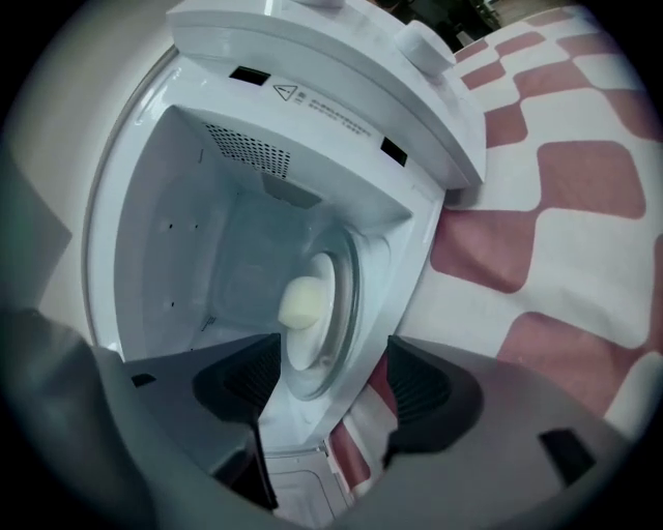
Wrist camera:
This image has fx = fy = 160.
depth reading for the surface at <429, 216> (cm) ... 11.1
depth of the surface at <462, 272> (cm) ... 10.3
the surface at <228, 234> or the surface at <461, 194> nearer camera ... surface at <461, 194>
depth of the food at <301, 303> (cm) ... 17.1
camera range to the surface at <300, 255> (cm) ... 33.4
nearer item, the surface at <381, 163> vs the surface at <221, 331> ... surface at <381, 163>
